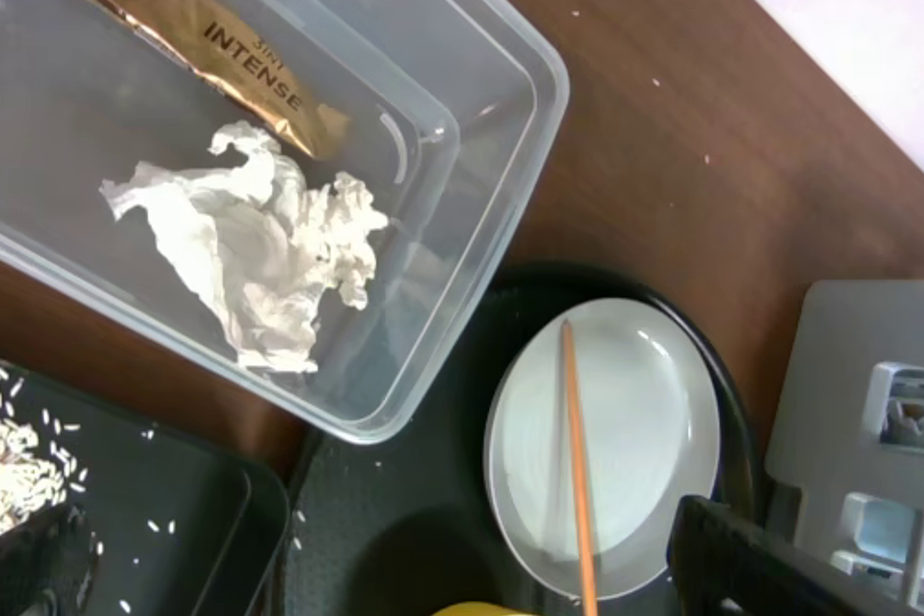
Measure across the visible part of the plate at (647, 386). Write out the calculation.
True size ≈ 18.5 cm
Opposite edges: (526, 567), (674, 323)
Size in the image = √((674 − 526)² + (567 − 323)²) = 285 px
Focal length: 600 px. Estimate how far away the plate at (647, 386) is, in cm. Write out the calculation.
Depth = focal length × true size ÷ size in the image = 600 × 18.5 ÷ 285 = 38.9 cm
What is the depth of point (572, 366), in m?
0.377
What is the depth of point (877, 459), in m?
0.404
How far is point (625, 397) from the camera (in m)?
0.397
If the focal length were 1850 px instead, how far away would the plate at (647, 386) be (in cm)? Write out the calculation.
Depth = focal length × true size ÷ size in the image = 1850 × 18.5 ÷ 285 = 120.1 cm
